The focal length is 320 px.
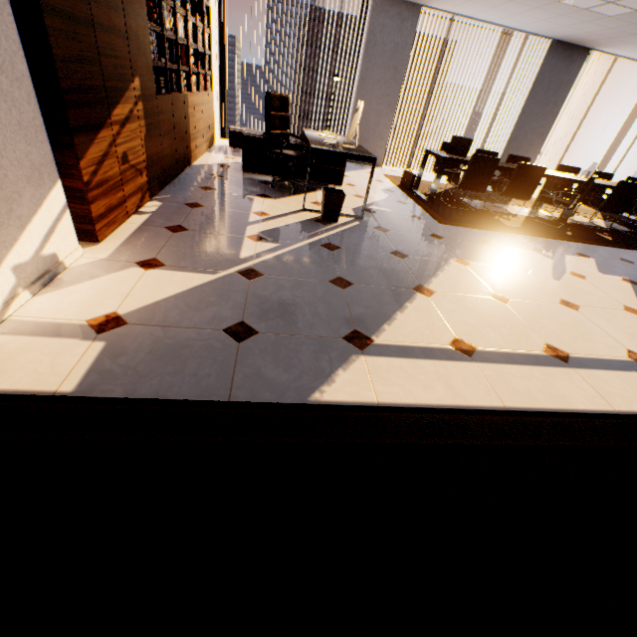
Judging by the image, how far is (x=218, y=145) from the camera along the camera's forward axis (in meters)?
6.91

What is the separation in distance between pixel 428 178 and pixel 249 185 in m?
5.09

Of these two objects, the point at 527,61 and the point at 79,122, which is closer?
the point at 79,122

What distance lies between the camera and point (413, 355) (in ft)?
6.68

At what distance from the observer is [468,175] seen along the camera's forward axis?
5.27 metres

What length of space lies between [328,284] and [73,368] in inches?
69.1

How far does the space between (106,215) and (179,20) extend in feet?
11.6

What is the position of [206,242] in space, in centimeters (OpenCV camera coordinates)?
(-102, -69, 290)

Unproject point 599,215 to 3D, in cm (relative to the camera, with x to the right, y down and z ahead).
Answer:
(652, -239, 738)

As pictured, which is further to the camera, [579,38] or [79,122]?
[579,38]

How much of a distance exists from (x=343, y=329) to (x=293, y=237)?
1.57 meters

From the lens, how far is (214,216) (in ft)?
11.4

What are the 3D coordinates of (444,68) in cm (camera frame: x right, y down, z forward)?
(2103, -4180, 5319)

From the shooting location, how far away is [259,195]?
172 inches

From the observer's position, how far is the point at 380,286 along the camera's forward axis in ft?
9.02

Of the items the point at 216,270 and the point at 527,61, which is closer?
the point at 216,270

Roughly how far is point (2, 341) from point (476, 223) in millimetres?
5504

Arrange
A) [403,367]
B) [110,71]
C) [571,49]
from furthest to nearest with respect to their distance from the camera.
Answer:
[571,49]
[110,71]
[403,367]

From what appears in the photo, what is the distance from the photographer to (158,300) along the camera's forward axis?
2082 mm

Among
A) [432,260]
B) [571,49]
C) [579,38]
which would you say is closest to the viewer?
[432,260]

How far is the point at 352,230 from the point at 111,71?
2584 mm

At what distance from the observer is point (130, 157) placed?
297 centimetres

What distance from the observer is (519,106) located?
25.1 ft
